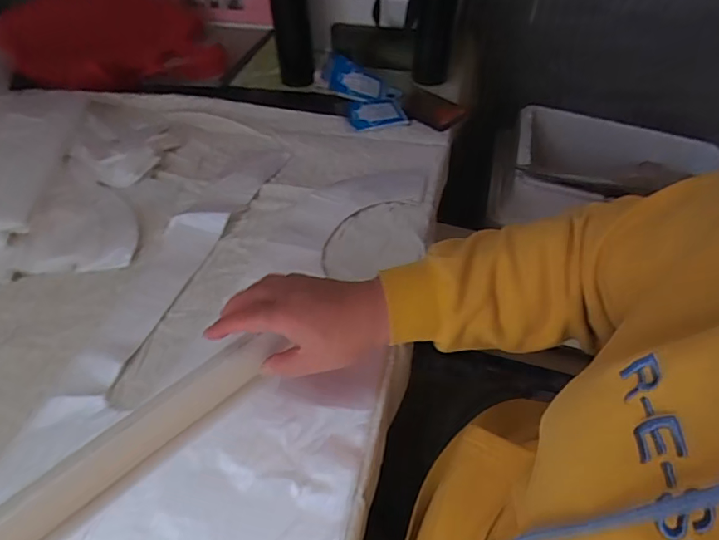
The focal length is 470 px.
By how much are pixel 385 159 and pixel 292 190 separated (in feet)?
0.467

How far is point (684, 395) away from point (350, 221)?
1.429 feet

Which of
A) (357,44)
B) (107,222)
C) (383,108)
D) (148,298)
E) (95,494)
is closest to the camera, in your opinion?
(95,494)

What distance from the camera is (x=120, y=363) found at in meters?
0.461

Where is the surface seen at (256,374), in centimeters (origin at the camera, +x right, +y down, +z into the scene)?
(-9.5, 9.7, 43.2)

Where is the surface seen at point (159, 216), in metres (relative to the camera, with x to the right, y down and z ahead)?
(-0.257, -0.069, 0.599)

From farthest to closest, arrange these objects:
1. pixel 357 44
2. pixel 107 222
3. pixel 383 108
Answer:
1. pixel 357 44
2. pixel 383 108
3. pixel 107 222

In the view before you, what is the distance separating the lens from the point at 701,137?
91.6 centimetres

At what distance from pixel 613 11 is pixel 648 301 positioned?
2.531ft

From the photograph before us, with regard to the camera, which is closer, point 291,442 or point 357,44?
point 291,442

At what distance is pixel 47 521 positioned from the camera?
358 mm

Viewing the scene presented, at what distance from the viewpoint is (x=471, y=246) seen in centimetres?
39.2

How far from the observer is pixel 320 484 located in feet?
1.272

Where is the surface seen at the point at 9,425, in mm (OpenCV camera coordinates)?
(-318, 141, 423)

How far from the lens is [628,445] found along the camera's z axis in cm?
22.6

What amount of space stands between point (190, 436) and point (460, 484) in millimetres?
239

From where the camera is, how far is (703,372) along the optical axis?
7.82 inches

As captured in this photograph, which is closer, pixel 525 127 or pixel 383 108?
pixel 383 108

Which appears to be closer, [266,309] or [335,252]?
[266,309]

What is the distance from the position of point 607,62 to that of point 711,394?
93.7cm

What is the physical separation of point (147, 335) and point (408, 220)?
32.7cm

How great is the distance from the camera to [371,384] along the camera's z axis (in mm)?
447

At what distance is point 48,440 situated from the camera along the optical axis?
1.345 feet
